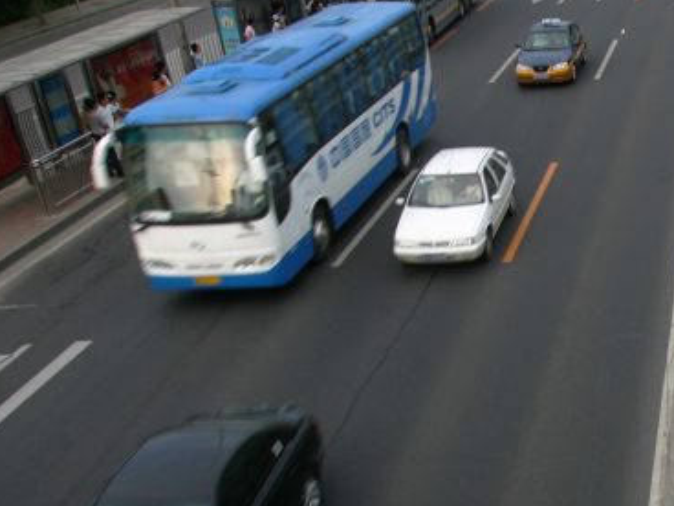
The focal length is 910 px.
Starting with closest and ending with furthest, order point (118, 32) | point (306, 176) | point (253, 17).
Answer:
point (306, 176)
point (118, 32)
point (253, 17)

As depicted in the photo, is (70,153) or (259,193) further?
(70,153)

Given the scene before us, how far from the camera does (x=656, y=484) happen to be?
962 cm

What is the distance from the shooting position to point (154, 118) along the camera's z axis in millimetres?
14702

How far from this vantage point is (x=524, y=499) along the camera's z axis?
9741mm

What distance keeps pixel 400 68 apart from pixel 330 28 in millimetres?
2064

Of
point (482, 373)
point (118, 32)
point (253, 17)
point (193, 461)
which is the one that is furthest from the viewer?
point (253, 17)

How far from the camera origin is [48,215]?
20577 millimetres

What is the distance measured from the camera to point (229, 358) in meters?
13.7

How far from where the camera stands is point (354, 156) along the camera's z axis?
17.9 metres

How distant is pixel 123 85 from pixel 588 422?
1788 cm

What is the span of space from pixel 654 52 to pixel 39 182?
18.7 m

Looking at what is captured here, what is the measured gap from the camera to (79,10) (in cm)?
5046

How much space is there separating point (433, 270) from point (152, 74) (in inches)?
517

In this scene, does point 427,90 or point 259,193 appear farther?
point 427,90

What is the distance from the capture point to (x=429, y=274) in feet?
50.9

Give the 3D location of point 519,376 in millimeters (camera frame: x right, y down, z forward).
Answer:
(2446, 1658, 12073)

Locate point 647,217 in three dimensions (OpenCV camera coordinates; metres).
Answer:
(5.74, -0.66, 16.49)

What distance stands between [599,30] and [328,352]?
22.5m

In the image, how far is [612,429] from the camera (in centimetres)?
1068

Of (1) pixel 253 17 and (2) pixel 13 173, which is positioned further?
(1) pixel 253 17

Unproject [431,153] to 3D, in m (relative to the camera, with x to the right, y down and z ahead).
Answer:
(2.27, -2.39, 21.67)

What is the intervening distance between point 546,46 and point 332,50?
34.3 feet
